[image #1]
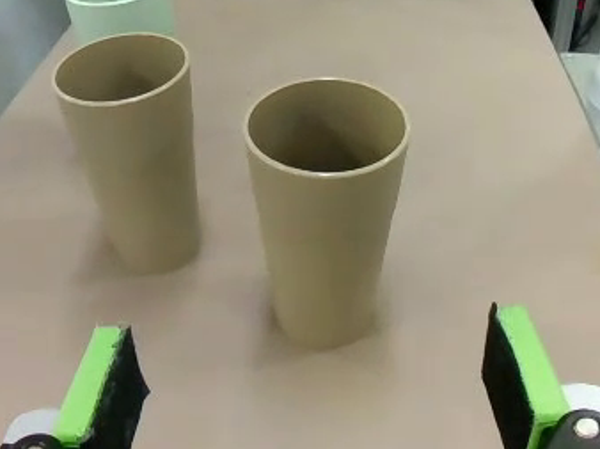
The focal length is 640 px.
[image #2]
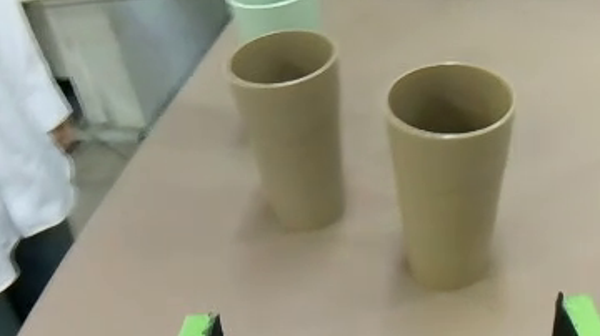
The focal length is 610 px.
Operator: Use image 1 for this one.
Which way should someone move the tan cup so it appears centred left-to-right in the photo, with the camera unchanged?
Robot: right
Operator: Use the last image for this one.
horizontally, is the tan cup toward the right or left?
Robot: right
